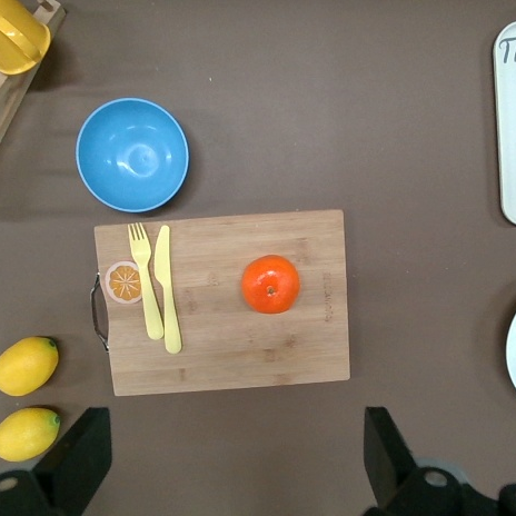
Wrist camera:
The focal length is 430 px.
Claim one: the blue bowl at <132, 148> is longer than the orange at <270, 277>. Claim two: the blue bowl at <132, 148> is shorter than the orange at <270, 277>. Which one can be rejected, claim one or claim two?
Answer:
claim two
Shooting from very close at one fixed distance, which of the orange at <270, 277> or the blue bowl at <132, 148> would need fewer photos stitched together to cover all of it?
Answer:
the orange
